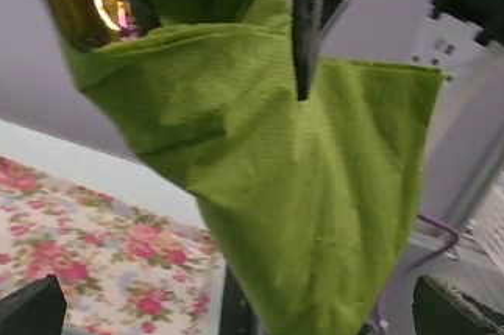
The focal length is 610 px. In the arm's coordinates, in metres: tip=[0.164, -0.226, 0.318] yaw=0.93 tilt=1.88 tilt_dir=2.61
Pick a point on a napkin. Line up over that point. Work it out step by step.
Napkin: at (283, 183)
Spot straight below the gripper: below the image
Error right in the image ≈ 0.006 m
Error up in the image ≈ 0.019 m
Image right, in the arm's axes = (cos(yaw), sin(yaw)) = (cos(0.93), sin(0.93)) = (0.598, 0.802)
Image up, in the arm's axes = (-sin(yaw), cos(yaw)) = (-0.802, 0.598)
Move = error right × image right + error up × image up = 0.006 × (0.598, 0.802) + 0.019 × (-0.802, 0.598) = (-0.012, 0.016) m
Goal = tip + move = (0.164, -0.226) + (-0.012, 0.016) = (0.152, -0.210) m
Length of the move = √((-0.012)² + 0.016²) = 0.02000 m
Lined up already (within 0.02 m)? 0.02000 ≥ 0.02, so no
